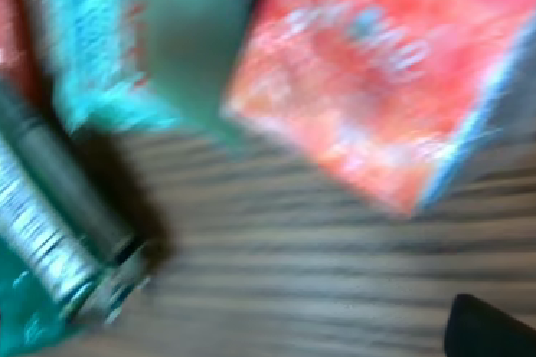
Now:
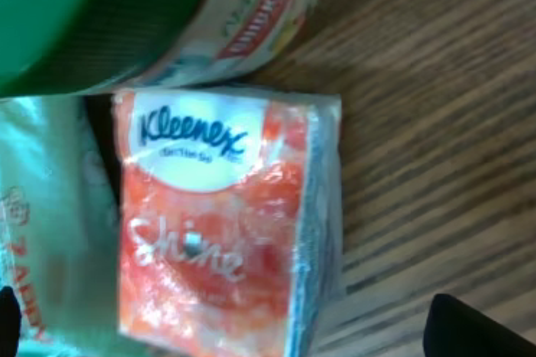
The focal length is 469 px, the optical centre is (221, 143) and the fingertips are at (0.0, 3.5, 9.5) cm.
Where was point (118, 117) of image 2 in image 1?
out of view
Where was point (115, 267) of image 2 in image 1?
[246, 31]
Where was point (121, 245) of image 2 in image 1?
[266, 5]
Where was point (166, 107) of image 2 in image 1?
out of view
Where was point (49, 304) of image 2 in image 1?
[159, 51]
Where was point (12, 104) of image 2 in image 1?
out of view
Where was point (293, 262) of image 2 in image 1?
[498, 71]
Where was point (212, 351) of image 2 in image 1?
[342, 154]
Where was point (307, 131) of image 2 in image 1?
out of view
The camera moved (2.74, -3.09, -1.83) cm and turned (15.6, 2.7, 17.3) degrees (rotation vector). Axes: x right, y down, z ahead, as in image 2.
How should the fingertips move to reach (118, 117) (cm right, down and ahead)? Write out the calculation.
In image 1: out of view, so can't triangulate
Depth by eye ~ 12.3 cm
Right of the camera = (x - centre x) * depth / focal length = (118 - 221) * 12.3 / 469 = -2.7 cm
Down from the camera = (y - centre y) * depth / focal length = (117 - 143) * 12.3 / 469 = -0.7 cm
From the fingertips = (right, down, depth) - fingertips = (-2.7, -0.7, 12.3) - (0.0, 3.5, 9.5) = (-2.7, -4.2, 2.8) cm
If I closed now, would that point be between the fingertips? no
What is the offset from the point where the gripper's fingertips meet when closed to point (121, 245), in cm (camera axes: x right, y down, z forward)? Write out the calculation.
In image 1: (266, 5)
Lens distortion: small
With the camera's turn undone = (266, 5) rotated by (-15.6, -2.7, -17.3) degrees = (220, 131)
Disparity in y = 131 - 245 = -114 px
Pixels from centre = 131 - 143 = -12 px
Depth = (focal length * move down - pixels from centre * move ahead) / disparity = (469 * (-3.09) - (-12) * (-1.83)) / (-114) = (-1449.21 - 21.96) / (-114) = -1471.17 / (-114) = 12.9 cm
Right of the camera = (x - centre x) * depth / focal length = (121 - 221) * 12.9 / 469 = -2.8 cm
Down from the camera = (y - centre y) * depth / focal length = (245 - 143) * 12.9 / 469 = 2.8 cm
From the fingertips = (right, down, depth) - fingertips = (-2.8, 2.8, 12.9) - (0.0, 3.5, 9.5) = (-2.8, -0.7, 3.4) cm
If I closed now, would that point be between the fingertips? no
